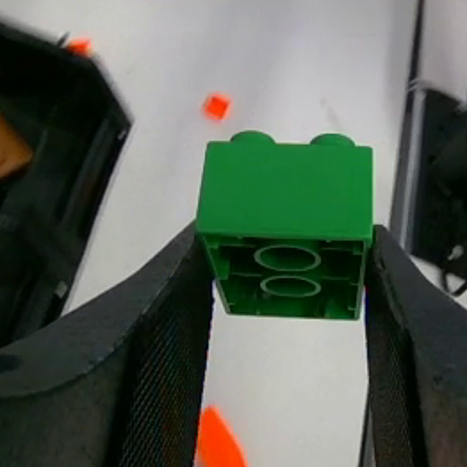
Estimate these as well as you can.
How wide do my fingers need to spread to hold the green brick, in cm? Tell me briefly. Roughly 3.2 cm.
